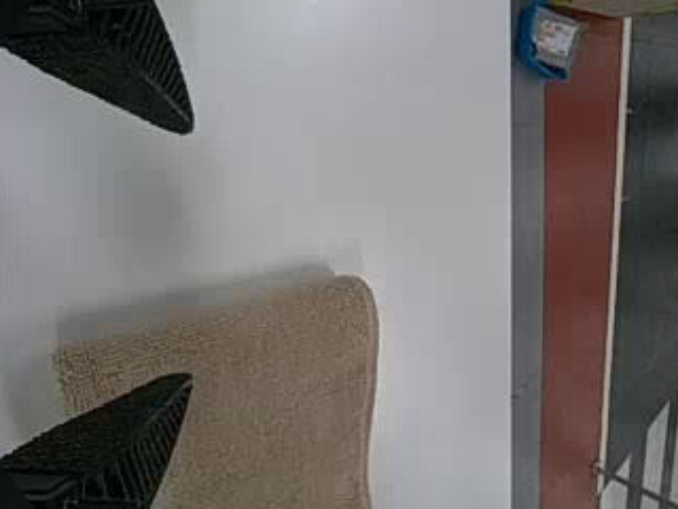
the spot at <566, 213> distance from viewpoint = 221.5 centimeters.
the spot at <320, 342> camera distance = 30.1 centimeters.
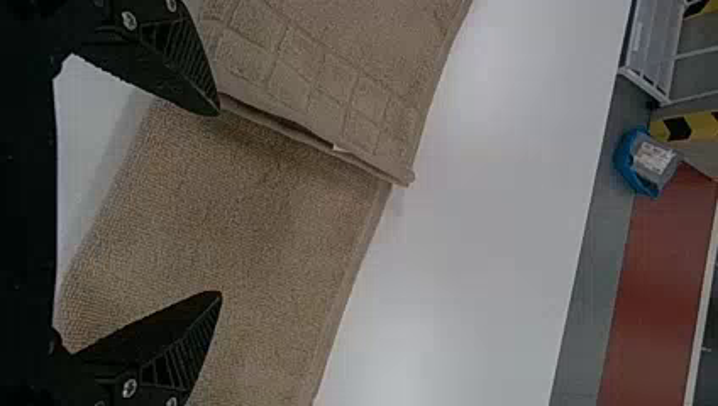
the spot at <271, 136> distance from viewpoint = 24.1 centimeters.
the spot at <676, 114> camera distance = 179.3 centimeters.
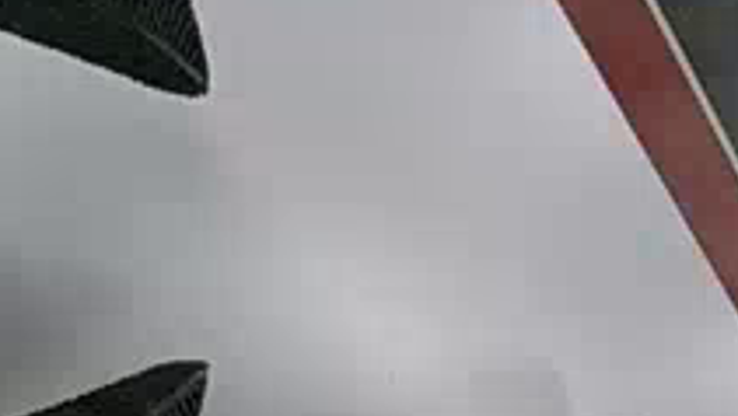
the spot at <729, 190> distance from viewpoint = 293.1 centimeters.
the spot at <239, 15> camera distance = 29.9 centimeters.
